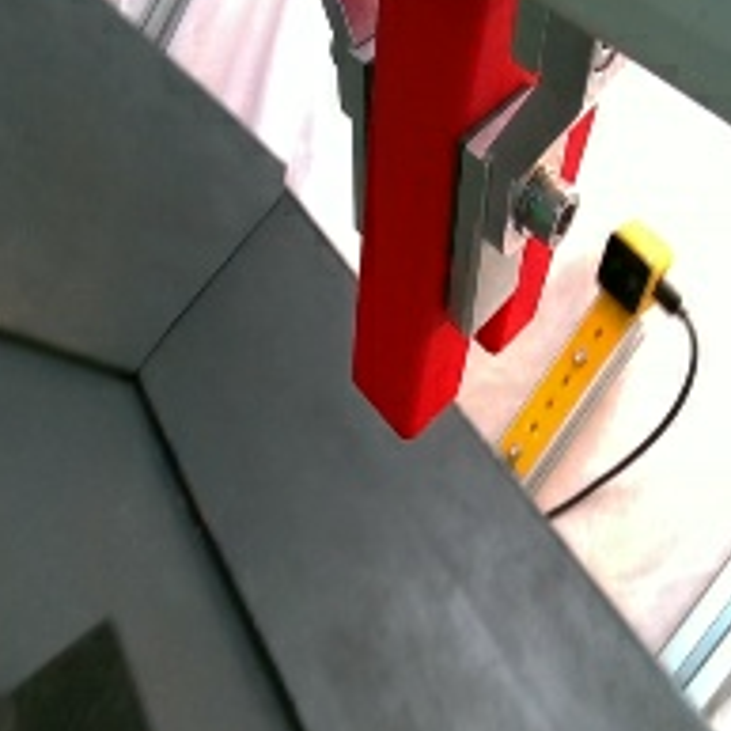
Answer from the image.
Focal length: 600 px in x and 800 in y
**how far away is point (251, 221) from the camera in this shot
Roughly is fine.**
~57 centimeters

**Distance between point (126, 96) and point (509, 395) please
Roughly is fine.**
~37 centimeters

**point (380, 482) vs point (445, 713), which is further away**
point (380, 482)

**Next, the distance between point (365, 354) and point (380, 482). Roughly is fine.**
~27 centimeters

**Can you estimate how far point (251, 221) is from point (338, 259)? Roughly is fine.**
~9 centimeters

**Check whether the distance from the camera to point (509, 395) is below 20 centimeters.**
no

